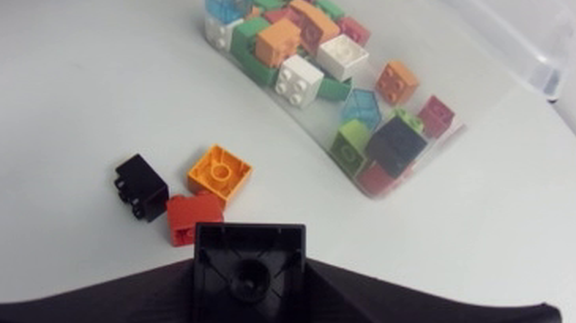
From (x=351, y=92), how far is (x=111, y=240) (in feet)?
0.602

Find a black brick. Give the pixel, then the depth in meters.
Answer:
[139, 186], 0.202 meters

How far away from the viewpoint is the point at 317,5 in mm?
203

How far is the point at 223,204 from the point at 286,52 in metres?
0.117

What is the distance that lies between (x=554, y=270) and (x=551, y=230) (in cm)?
4.7

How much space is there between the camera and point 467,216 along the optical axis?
0.954 ft

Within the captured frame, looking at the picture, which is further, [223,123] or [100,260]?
[223,123]

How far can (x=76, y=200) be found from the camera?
21.7 centimetres

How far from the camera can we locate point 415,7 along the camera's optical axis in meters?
0.154

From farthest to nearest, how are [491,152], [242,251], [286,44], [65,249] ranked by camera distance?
[491,152], [286,44], [65,249], [242,251]

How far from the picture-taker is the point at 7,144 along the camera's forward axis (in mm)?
223

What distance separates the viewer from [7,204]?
0.654ft

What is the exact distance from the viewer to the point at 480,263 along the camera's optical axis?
26.8cm

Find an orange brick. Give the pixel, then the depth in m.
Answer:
(221, 170), 0.238 m

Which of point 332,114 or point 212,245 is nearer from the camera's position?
point 212,245

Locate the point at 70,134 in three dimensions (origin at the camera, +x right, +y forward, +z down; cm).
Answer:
(-16.9, 24.3, -2.2)

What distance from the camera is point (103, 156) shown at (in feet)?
0.787

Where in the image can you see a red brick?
(190, 216)

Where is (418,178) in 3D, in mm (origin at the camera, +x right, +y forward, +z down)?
(115, 300, 14)

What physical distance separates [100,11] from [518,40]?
0.381 meters
